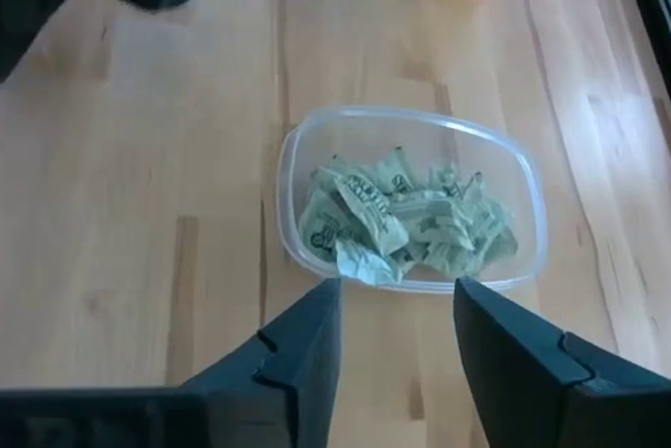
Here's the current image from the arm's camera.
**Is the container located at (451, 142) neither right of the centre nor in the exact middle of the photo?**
no

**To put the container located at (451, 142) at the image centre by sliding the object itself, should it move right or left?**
left

